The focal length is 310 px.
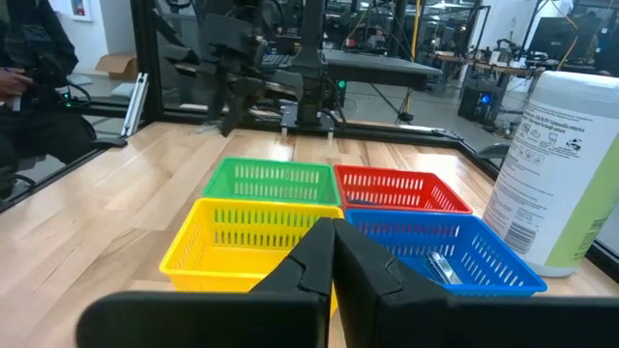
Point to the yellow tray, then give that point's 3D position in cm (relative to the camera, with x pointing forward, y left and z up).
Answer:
(232, 245), at (34.4, 8.2, -7.5)

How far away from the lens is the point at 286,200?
0.44 m

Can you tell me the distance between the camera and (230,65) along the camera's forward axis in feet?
1.28

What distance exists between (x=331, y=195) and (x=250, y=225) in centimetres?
10.7

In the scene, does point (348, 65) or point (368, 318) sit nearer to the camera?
point (368, 318)

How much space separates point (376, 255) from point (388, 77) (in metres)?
1.07

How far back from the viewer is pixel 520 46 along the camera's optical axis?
4.29 meters

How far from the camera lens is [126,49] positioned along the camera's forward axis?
4780 millimetres

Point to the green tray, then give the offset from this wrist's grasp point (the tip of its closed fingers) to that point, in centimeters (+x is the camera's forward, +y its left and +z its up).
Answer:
(276, 181), offset (33.2, 5.4, 1.2)

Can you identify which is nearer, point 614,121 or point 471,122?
point 614,121

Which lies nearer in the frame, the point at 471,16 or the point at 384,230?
the point at 384,230

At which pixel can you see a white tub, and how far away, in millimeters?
(560, 169), 308 millimeters

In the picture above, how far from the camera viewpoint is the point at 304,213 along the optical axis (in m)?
0.34

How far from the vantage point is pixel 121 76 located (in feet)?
14.21

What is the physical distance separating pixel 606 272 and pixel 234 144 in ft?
1.99

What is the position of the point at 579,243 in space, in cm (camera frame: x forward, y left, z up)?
(33.1, -29.1, -7.1)

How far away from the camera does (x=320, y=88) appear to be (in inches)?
27.27

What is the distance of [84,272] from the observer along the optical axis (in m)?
0.30

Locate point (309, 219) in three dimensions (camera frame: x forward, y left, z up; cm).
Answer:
(33.9, -0.2, -4.7)

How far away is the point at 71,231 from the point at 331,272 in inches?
15.46
